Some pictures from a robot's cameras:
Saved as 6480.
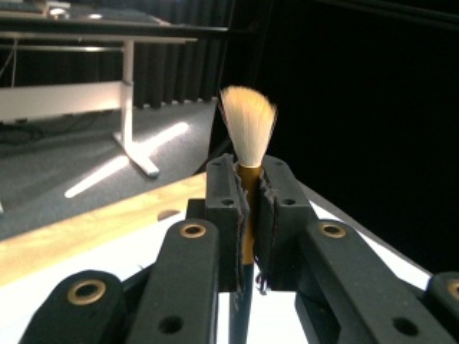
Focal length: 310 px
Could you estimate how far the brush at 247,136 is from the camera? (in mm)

92mm

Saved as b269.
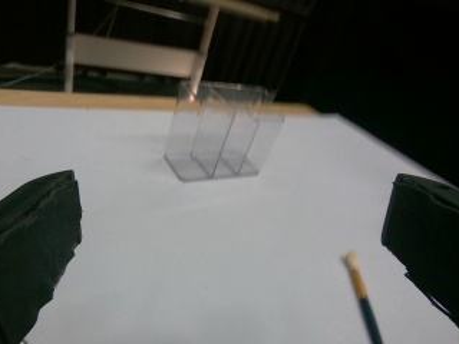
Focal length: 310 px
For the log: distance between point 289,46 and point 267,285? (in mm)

2672mm

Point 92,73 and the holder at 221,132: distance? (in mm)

2029mm

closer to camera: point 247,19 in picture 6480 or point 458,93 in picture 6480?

Point 458,93 in picture 6480

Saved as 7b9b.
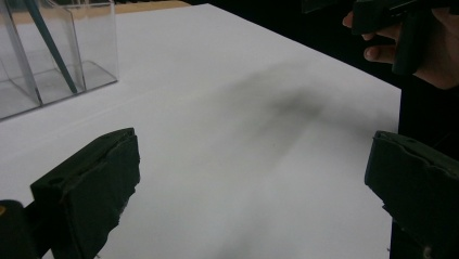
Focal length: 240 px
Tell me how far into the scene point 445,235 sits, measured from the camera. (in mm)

59mm

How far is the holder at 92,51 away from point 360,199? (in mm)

296mm

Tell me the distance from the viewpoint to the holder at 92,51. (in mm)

228mm

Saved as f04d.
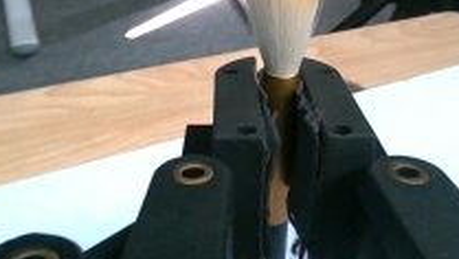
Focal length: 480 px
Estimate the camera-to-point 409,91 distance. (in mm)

400mm

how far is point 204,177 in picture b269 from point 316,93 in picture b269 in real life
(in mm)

1421mm

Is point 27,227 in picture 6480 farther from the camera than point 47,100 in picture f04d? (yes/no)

Yes

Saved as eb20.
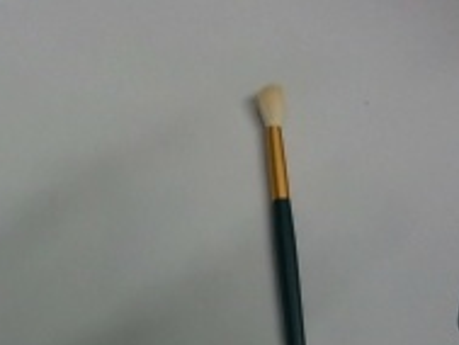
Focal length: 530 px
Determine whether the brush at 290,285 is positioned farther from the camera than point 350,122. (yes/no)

No

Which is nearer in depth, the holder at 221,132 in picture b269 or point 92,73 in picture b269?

The holder at 221,132 in picture b269

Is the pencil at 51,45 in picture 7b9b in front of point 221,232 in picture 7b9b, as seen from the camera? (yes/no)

No

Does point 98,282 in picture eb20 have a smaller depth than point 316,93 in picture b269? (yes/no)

Yes

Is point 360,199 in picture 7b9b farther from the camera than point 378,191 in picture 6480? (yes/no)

No

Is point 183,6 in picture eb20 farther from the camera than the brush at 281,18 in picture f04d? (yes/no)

Yes

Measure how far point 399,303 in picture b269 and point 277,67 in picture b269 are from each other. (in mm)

2651mm

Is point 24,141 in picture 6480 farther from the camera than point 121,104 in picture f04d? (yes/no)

Yes

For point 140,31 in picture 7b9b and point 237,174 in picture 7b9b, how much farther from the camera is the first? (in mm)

181mm

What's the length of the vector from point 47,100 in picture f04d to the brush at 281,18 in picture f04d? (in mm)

301mm

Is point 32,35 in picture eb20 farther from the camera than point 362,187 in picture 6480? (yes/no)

No

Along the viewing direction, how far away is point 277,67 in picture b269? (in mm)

2750mm

